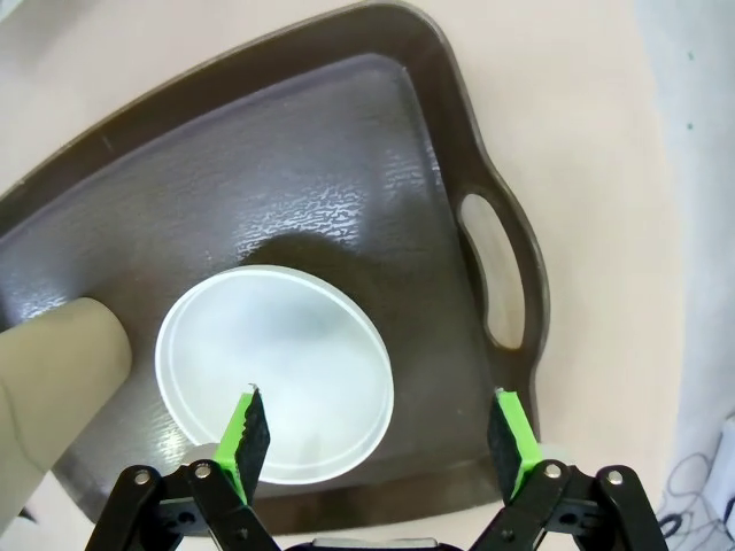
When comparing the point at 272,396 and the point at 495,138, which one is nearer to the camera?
the point at 495,138

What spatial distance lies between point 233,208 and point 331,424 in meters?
0.128

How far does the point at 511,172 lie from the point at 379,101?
73 millimetres

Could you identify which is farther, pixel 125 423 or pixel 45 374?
pixel 125 423

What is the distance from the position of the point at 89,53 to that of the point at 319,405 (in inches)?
10.64

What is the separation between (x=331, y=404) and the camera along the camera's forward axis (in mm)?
219

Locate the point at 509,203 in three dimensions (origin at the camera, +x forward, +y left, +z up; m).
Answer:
(0.190, -0.073, 0.041)

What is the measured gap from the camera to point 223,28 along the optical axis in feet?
0.615

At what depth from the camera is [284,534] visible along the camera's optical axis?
0.916 feet

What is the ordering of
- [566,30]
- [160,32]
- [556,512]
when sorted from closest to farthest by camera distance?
[556,512], [566,30], [160,32]

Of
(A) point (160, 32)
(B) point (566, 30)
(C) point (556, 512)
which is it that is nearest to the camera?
(C) point (556, 512)

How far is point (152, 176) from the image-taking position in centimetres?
21.4

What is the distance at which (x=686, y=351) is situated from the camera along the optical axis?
0.201m

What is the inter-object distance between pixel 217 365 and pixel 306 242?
0.081m

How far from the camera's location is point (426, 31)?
6.67 inches

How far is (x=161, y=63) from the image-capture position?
0.200 meters

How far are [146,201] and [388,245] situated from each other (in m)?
0.142

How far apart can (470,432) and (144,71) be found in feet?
0.954

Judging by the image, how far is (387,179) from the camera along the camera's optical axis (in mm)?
197

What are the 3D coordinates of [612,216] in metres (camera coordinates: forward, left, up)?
(0.188, -0.132, 0.037)

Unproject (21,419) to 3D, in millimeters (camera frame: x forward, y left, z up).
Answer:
(143, 158, -62)

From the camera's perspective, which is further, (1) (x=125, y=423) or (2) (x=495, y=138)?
(1) (x=125, y=423)

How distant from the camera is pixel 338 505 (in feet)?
0.870
